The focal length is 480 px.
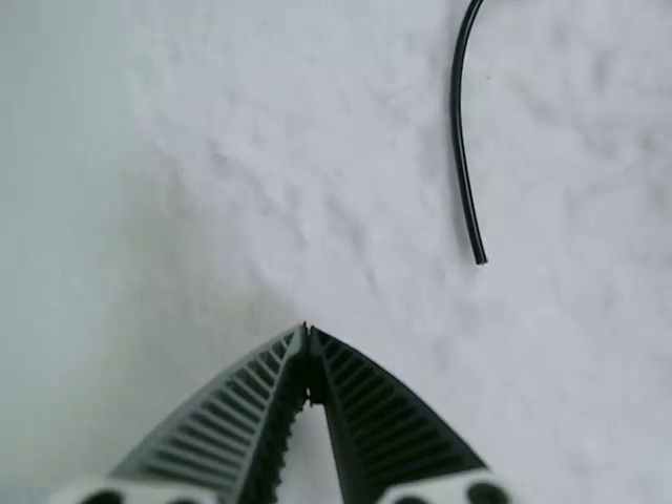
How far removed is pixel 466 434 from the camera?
13.5cm

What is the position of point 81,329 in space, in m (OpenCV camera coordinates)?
(-0.088, 0.030, 0.173)

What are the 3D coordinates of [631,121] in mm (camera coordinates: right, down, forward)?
(79, -32, 123)

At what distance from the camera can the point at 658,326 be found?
0.12 meters

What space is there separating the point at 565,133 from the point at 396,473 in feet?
0.32

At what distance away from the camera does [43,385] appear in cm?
17.7

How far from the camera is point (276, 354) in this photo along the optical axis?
0.12 metres

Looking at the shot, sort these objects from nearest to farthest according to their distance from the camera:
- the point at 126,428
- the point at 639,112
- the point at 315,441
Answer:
the point at 639,112, the point at 315,441, the point at 126,428

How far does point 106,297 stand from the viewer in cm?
17.0

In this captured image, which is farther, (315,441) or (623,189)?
(315,441)

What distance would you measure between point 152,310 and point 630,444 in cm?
14.7

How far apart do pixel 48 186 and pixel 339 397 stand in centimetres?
14.1

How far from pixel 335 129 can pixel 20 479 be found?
6.84 inches

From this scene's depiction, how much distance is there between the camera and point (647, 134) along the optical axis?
0.12 meters

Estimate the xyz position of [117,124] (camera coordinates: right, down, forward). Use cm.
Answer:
(-7.3, -4.3, 16.9)

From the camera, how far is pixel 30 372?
17.9 centimetres

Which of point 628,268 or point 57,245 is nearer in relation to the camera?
point 628,268

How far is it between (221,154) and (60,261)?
0.245 feet

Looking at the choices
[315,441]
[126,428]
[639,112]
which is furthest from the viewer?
[126,428]

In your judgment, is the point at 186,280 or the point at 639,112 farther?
the point at 186,280

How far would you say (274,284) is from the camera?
5.96 inches

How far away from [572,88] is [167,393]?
15.4cm

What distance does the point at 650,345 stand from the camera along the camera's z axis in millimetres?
122
